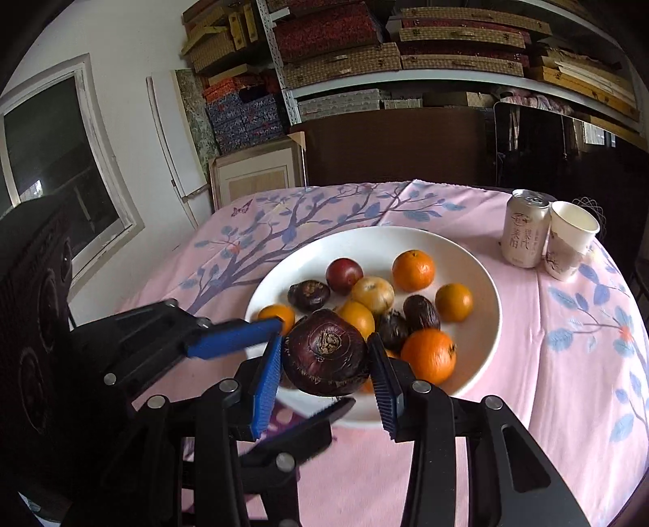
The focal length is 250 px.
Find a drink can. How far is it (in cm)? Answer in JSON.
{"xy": [526, 227], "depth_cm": 22.0}
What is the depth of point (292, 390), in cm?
18.7
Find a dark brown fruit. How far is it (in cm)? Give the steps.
Location: (325, 359)
Endpoints: (299, 389), (353, 326)
Apparent size = √((353 - 299)² + (389 - 326)²) = 83 px
Physical size ≈ 4.0 cm
Depth = focal length × physical size / apparent size = 250 × 4.0 / 83 = 12.0 cm
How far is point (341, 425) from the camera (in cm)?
14.5
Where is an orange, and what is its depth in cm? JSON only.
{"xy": [413, 268], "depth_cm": 24.2}
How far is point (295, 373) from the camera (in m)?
0.111
